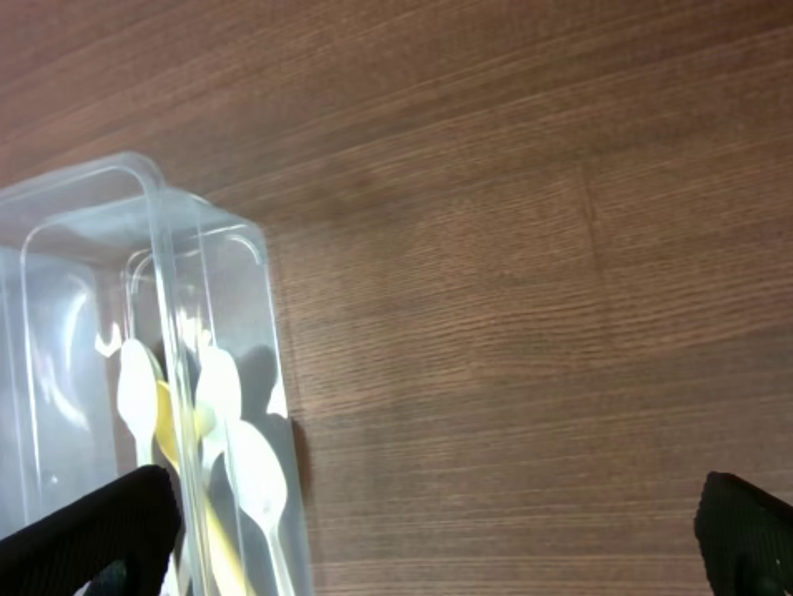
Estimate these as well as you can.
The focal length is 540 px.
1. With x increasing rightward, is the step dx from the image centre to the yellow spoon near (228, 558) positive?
no
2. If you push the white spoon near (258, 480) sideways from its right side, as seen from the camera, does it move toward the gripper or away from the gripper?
away from the gripper
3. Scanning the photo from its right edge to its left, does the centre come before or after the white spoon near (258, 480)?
before
